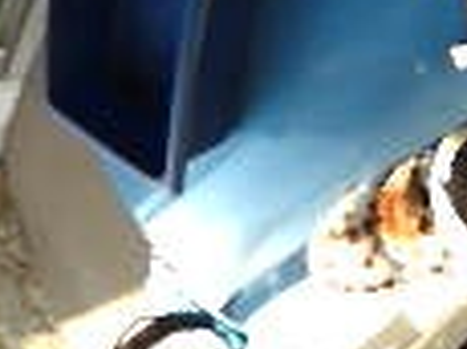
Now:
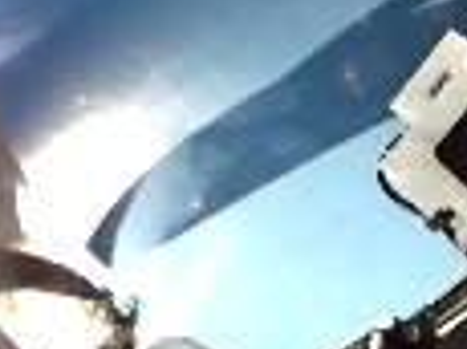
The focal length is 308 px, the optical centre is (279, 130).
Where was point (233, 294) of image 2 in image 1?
[311, 323]
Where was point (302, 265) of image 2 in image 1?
[338, 306]
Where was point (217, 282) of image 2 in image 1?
[304, 318]
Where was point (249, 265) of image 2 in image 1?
[318, 309]
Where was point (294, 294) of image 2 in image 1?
[337, 319]
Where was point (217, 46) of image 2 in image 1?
[299, 235]
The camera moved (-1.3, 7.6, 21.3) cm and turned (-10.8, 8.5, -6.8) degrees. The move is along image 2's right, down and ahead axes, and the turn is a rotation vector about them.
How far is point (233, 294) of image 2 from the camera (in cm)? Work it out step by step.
Match in image 1: (311, 323)
Lens distortion: too large to triangulate
Depth ≈ 14.7 cm
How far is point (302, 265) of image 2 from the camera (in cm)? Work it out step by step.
Match in image 1: (338, 306)
Lens distortion: too large to triangulate
Depth ≈ 12.2 cm
